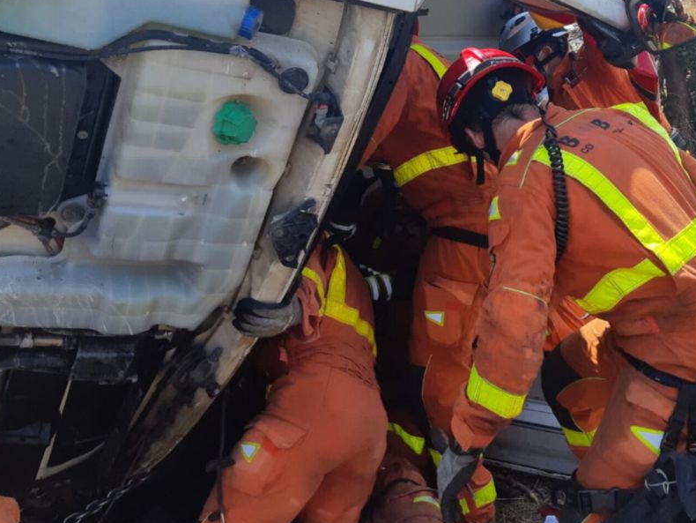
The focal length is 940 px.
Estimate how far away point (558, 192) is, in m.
2.467
